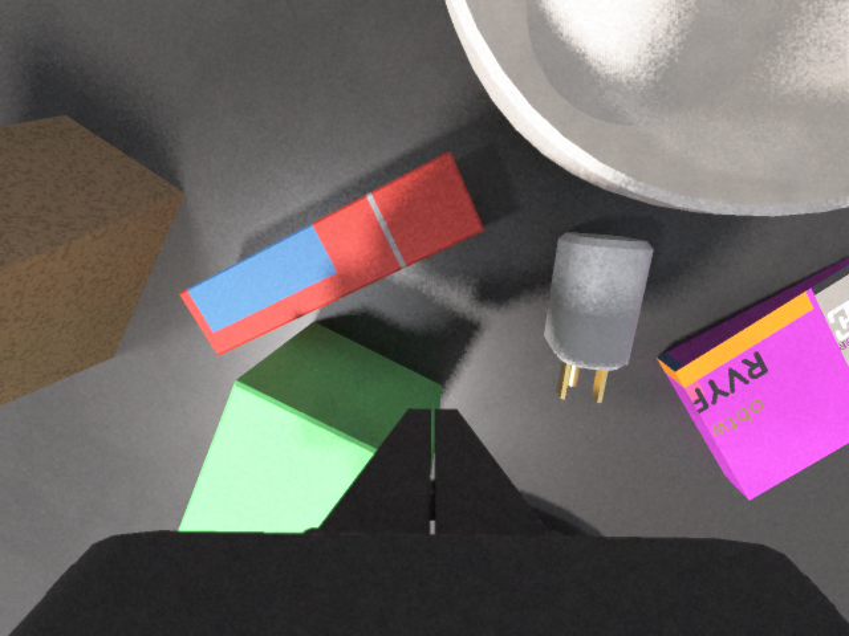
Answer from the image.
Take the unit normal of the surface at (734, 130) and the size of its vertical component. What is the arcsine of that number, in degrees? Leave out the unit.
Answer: 33
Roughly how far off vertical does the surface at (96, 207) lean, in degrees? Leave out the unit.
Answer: 24
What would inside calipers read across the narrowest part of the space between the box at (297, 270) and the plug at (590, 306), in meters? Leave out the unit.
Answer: 0.028
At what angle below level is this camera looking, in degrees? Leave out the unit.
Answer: 73
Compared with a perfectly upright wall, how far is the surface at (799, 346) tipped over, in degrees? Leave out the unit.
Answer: 81
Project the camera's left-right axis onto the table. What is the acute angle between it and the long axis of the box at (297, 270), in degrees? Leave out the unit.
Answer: 26
